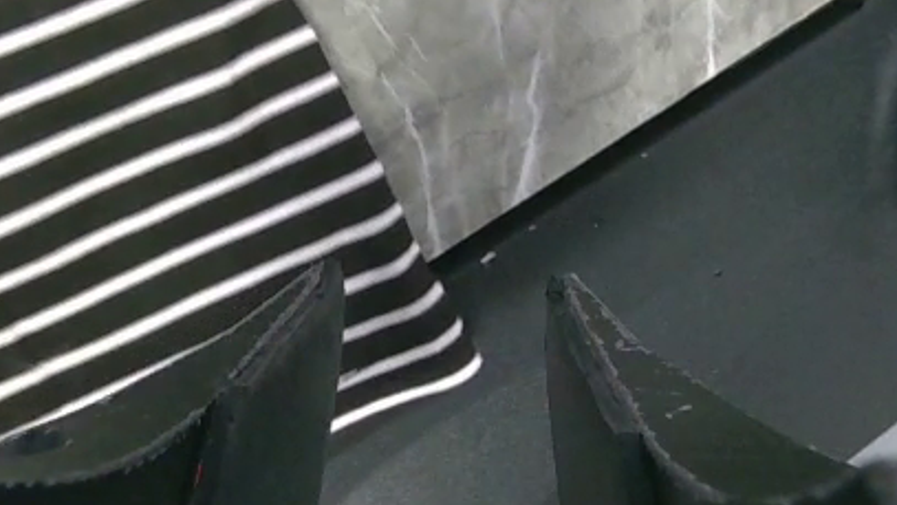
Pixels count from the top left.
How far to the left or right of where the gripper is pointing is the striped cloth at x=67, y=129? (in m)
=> Left 0.069 m.
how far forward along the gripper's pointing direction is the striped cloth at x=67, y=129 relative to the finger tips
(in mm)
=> 26 mm.
